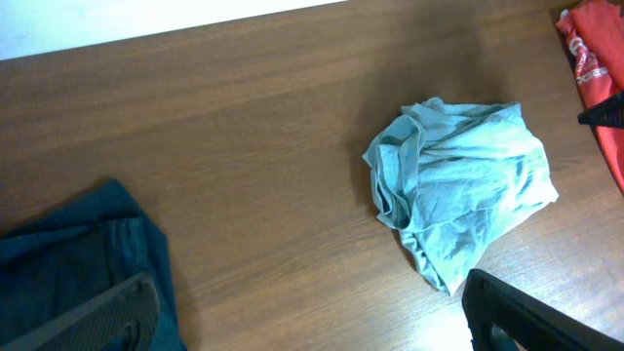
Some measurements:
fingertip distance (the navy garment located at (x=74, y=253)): 41.0 cm.
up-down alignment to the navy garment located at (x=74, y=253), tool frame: 17.9 cm down.
